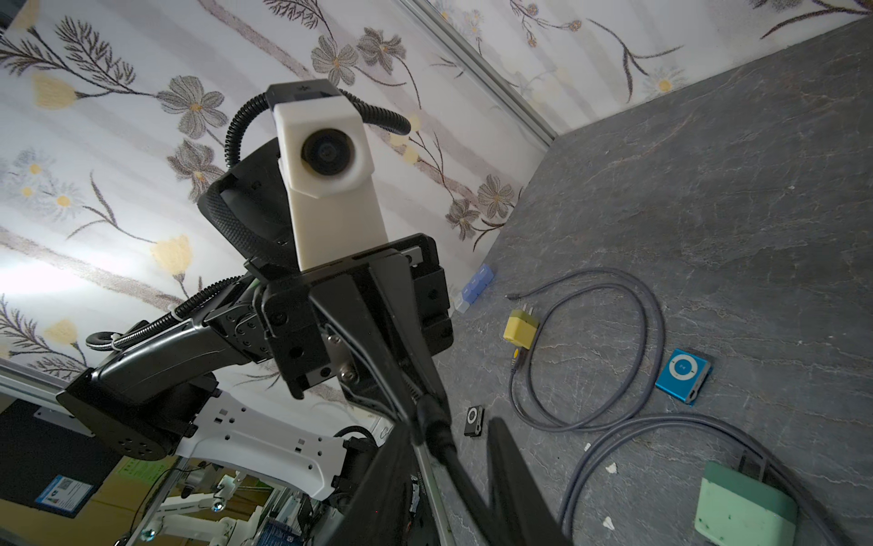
* **lateral move to align with the yellow adapter:** Right 4.4 in
* **the yellow adapter forward distance from tips along the gripper's pointing direction:** 12.1 in
